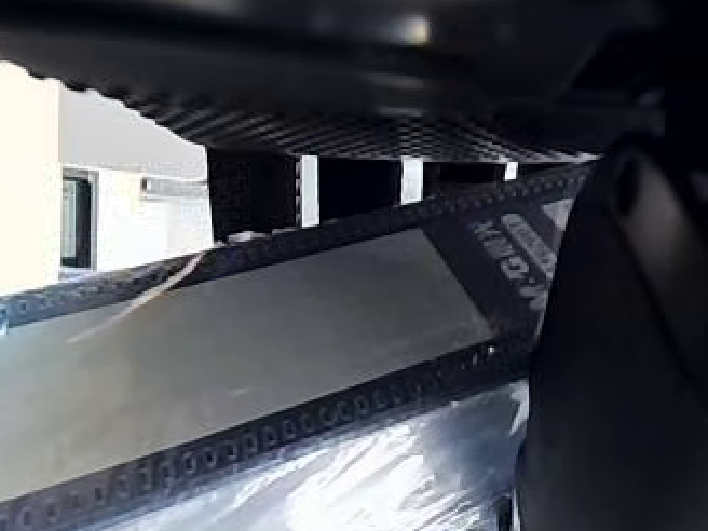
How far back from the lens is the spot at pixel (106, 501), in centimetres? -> around 7.2 centimetres
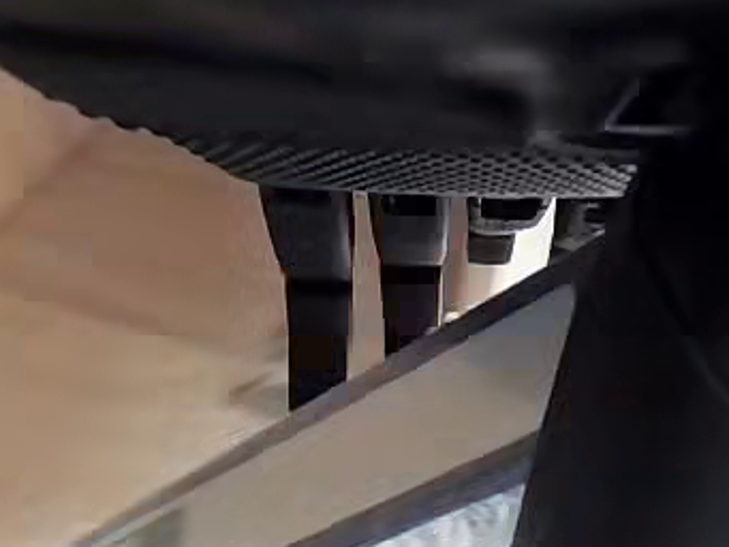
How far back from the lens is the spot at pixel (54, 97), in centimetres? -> around 6.6 centimetres
